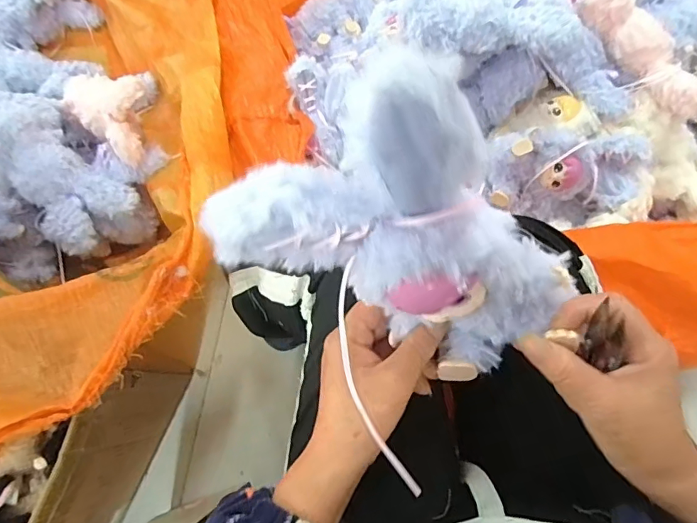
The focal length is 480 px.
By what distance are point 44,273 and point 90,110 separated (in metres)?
0.27

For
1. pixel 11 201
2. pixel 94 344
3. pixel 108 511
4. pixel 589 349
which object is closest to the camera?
pixel 589 349

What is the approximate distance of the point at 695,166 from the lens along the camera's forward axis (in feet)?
2.43

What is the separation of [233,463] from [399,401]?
54.2cm

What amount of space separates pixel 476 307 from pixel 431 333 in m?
0.05

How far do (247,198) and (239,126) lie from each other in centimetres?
46.4

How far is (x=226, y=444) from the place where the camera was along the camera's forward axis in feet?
2.51

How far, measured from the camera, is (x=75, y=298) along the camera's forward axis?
20.12 inches

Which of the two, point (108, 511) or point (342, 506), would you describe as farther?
point (108, 511)

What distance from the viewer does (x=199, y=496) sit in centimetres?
73.4

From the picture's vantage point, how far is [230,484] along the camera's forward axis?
0.73 m

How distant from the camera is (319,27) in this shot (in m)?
0.82

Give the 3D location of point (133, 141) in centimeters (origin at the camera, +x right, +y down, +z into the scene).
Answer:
(-31.7, -17.7, 71.2)

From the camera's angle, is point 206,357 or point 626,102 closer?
point 626,102

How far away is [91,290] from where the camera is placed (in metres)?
0.52

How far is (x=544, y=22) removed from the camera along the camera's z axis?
593 millimetres

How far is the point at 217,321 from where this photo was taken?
2.624ft

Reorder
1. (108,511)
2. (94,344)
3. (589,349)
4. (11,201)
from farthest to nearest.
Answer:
(11,201)
(108,511)
(94,344)
(589,349)

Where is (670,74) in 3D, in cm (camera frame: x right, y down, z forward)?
(42.9, -24.8, 64.2)

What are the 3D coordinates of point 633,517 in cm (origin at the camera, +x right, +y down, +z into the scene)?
(16.0, 14.4, 27.1)

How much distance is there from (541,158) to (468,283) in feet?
1.52

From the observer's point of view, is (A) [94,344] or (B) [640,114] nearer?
(A) [94,344]
